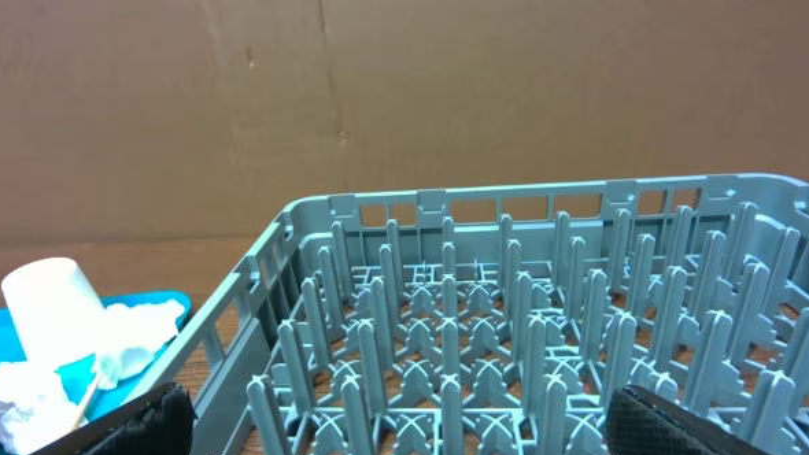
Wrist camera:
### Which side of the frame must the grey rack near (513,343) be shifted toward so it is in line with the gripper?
Left

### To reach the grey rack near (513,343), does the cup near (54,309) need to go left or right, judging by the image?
Right

